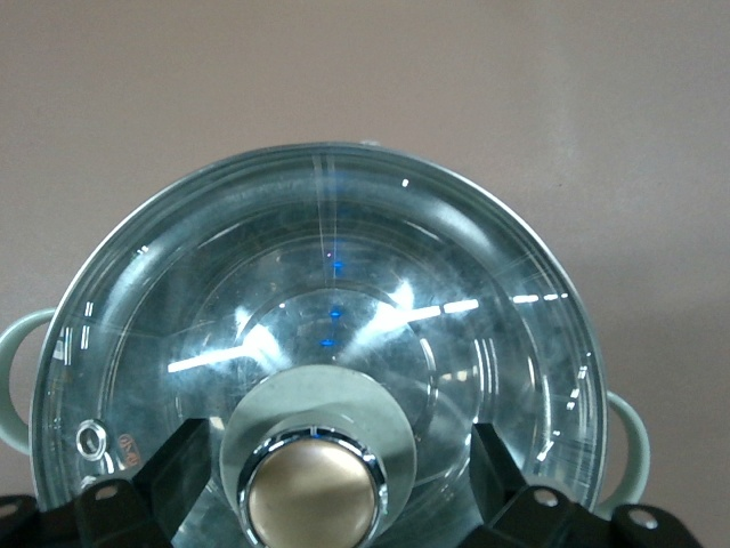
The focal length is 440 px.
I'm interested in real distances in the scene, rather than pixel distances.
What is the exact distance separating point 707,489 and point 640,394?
8.9 cm

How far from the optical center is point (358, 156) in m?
0.182

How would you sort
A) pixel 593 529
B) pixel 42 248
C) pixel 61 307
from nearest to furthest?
pixel 593 529 < pixel 61 307 < pixel 42 248

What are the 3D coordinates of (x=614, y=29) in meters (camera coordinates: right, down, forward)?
(0.189, -0.192, 0.337)

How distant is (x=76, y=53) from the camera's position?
0.316 m

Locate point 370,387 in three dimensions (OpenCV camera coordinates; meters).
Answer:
(0.001, 0.036, 0.146)

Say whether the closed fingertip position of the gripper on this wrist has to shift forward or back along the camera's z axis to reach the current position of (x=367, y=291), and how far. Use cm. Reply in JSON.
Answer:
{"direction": "forward", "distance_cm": 4.1}

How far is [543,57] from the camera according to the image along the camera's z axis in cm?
33.4

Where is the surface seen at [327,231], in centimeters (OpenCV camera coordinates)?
(-1.8, -2.1, 19.9)

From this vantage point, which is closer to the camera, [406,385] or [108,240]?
[108,240]

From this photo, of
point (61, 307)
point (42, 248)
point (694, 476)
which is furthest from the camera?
point (694, 476)

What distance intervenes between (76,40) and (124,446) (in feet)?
0.963

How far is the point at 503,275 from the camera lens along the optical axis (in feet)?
0.617

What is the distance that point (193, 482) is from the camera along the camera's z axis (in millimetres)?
136

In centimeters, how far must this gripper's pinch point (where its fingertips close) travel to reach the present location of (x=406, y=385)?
4.9

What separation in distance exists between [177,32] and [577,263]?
0.342 metres

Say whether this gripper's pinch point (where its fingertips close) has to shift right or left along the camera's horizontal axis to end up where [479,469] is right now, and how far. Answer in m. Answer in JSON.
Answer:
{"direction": "right", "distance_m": 0.045}

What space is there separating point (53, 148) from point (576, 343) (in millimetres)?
360

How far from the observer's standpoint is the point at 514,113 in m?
0.332

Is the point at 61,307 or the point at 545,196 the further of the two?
the point at 545,196

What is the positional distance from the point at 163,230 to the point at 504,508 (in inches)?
6.29

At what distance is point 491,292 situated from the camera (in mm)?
191

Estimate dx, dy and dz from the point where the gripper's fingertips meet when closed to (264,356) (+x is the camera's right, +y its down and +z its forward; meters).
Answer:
(-0.037, -0.027, 0.038)

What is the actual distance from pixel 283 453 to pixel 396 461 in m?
0.040

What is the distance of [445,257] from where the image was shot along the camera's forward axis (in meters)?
0.194

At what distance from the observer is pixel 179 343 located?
20.1 cm

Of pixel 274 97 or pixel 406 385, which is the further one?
pixel 274 97
